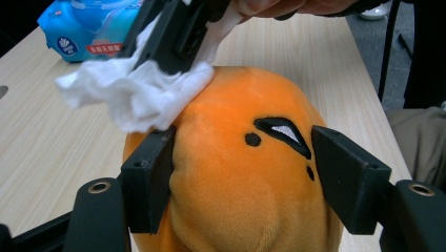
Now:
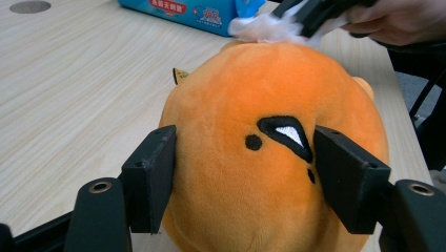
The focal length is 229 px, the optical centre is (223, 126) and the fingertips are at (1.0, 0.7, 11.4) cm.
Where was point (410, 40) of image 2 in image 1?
[346, 3]
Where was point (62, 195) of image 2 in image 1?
out of view
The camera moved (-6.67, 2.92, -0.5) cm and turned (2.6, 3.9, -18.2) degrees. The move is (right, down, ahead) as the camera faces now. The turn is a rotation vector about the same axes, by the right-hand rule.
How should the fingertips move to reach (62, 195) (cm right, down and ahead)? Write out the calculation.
Same point in image 1: out of view, so can't triangulate
Depth ≈ 15.2 cm
Right of the camera ≈ -10.8 cm
Down from the camera ≈ 4.7 cm
From the fingertips = (right, down, depth) − fingertips = (-10.8, 4.7, 15.2) − (1.0, 0.7, 11.4) = (-11.8, 4.0, 3.8) cm
Would closing now pinch that exact spot? no
